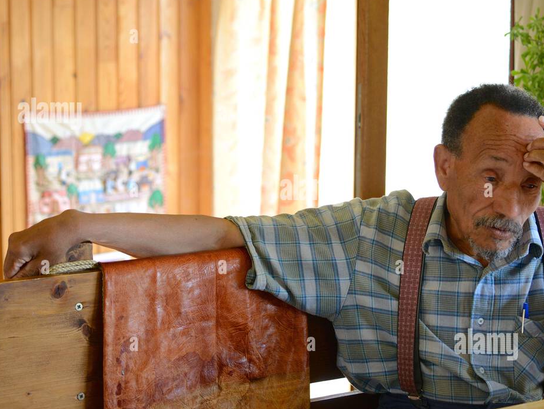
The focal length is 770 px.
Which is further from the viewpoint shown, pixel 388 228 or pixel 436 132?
pixel 436 132

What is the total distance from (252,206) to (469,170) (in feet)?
8.11

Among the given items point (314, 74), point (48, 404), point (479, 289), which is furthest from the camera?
point (314, 74)

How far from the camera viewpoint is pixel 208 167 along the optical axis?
401cm

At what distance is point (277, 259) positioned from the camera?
1489mm

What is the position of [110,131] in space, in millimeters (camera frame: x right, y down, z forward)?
(-759, -342, 3695)

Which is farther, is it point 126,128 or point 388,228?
point 126,128

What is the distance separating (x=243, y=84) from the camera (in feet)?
12.7

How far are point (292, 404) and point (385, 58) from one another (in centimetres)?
173

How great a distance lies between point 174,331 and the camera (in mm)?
1377

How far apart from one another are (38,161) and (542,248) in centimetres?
256

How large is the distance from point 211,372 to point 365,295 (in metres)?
0.35

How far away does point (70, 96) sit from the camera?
11.8ft

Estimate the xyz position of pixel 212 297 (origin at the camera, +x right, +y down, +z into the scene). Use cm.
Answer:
(-11, 17, 143)

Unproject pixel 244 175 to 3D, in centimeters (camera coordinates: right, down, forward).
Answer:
(-14, -15, 395)

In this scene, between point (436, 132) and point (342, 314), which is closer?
point (342, 314)

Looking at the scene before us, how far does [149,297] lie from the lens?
135cm

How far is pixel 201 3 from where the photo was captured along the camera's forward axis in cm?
400

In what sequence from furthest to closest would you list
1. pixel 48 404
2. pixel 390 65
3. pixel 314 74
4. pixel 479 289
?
pixel 314 74 → pixel 390 65 → pixel 479 289 → pixel 48 404

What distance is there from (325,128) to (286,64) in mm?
384

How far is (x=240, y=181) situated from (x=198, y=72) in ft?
2.02

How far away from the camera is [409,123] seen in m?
3.24

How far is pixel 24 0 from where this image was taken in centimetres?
346
